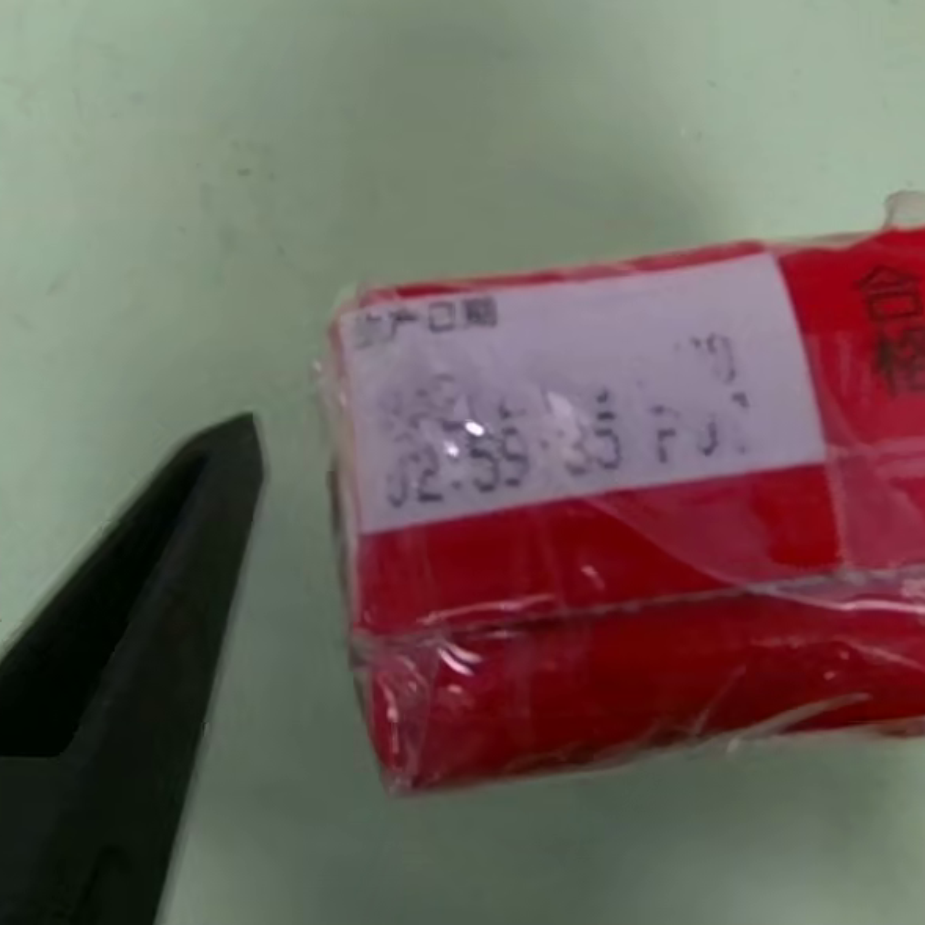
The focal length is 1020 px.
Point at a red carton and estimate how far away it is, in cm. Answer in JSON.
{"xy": [756, 501], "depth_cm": 5.3}
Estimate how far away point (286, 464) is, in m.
0.146
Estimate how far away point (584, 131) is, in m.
0.150
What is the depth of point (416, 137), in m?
0.150
